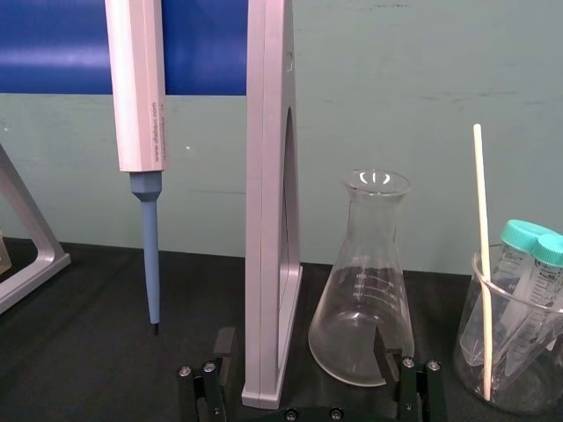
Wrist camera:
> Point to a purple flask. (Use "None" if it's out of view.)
None
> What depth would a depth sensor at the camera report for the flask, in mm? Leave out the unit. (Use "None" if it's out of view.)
227
